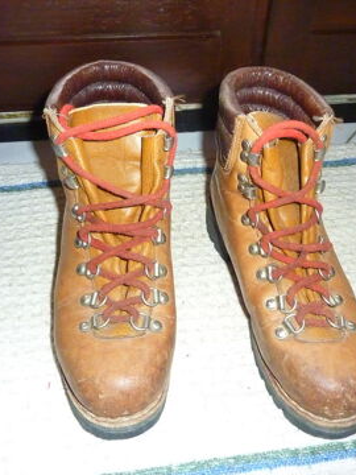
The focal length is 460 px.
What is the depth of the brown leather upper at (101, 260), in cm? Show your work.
Opposite edges: (108, 60), (121, 419)
Actual span ≈ 31.6 cm
Apparent span = √((121 − 108)² + (419 − 60)²) = 359 px
Distance from the camera = focal length × actual span ÷ apparent span = 460 × 31.6 ÷ 359 = 40.5 cm
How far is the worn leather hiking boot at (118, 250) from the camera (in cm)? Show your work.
Opposite edges: (111, 59), (109, 438)
Actual span ≈ 33.3 cm
Apparent span = √((111 − 109)² + (438 − 59)²) = 379 px
Distance from the camera = focal length × actual span ÷ apparent span = 460 × 33.3 ÷ 379 = 40.4 cm
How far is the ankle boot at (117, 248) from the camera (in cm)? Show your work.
Opposite edges: (107, 60), (122, 436)
Actual span ≈ 33.1 cm
Apparent span = √((122 − 107)² + (436 − 60)²) = 376 px
Distance from the camera = focal length × actual span ÷ apparent span = 460 × 33.1 ÷ 376 = 40.5 cm
